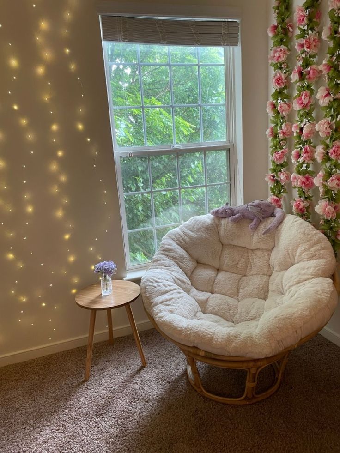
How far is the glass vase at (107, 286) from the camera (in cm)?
209.0
